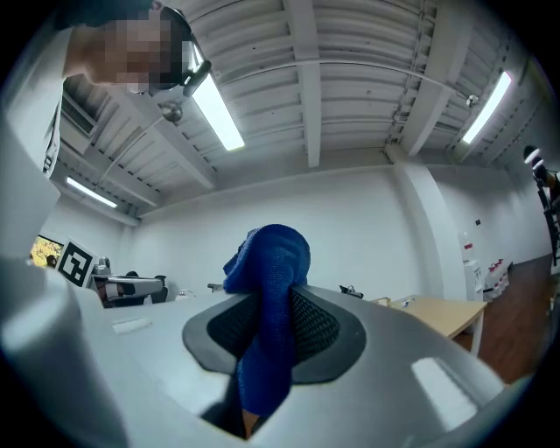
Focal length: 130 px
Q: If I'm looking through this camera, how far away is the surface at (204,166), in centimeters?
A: 160.1 cm
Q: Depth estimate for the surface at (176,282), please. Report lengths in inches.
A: 60.9 in
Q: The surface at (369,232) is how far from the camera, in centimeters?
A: 132.0 cm
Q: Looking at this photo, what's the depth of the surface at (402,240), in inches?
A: 47.3 in
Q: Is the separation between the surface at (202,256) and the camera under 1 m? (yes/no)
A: No
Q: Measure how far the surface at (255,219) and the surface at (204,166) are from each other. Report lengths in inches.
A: 40.6 in
